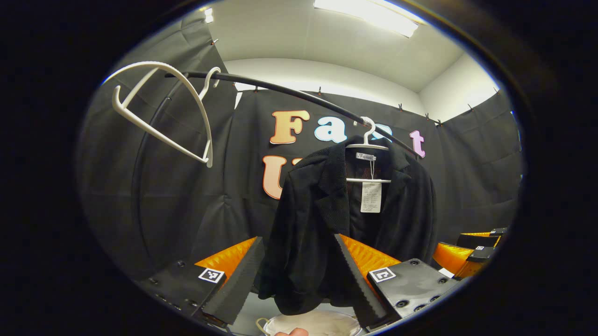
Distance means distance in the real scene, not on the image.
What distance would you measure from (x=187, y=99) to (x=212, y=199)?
693mm

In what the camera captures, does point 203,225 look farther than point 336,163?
Yes

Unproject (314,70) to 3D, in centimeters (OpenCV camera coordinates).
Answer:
(21.6, -146.5, 152.3)

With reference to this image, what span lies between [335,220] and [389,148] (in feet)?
0.802

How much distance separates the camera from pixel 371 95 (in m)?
1.507

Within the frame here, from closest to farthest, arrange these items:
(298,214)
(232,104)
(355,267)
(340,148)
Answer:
(355,267), (298,214), (340,148), (232,104)

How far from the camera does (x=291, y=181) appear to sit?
1.094 ft

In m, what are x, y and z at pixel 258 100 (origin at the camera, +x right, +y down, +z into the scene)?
(-0.348, -0.690, 1.142)

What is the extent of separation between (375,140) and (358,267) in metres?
0.375

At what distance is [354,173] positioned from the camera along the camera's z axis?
0.365 meters

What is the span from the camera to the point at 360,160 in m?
0.364

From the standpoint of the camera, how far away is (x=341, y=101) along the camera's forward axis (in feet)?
3.681

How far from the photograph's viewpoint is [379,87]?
5.131ft

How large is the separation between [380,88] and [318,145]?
5.205ft

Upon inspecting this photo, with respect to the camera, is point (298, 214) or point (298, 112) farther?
point (298, 112)

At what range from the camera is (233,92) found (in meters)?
1.048

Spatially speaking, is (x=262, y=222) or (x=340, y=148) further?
(x=262, y=222)

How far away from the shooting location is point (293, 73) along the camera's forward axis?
1.480m

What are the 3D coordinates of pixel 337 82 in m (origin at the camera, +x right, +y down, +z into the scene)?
(0.486, -1.221, 1.500)

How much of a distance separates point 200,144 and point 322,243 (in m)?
0.833

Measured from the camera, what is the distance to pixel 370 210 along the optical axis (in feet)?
1.070

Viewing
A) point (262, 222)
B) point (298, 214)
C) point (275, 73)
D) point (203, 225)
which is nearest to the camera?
point (298, 214)

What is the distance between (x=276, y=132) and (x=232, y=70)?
4.780 ft
